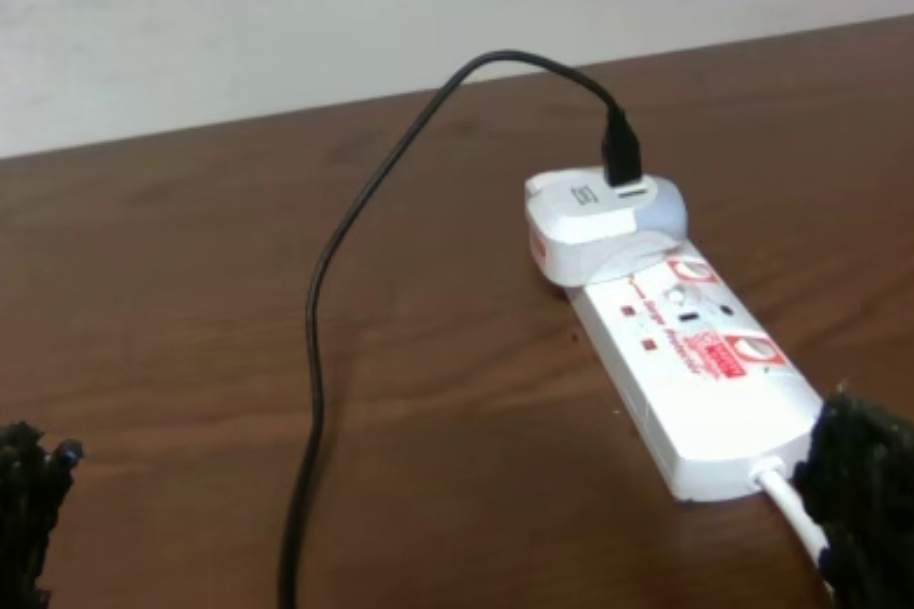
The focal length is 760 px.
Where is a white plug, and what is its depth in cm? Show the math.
Pixel: (607, 229)
Opposite edges: (531, 232), (687, 217)
Size in pixels = sqrt((687 - 531)^2 + (232 - 217)^2) = 157 px
True size ≈ 7.0 cm
Distance from the camera = focal length * true size / size in pixels = 760 * 7.0 / 157 = 33.9 cm
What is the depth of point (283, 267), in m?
0.434
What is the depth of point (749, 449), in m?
0.262
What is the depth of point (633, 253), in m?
0.342
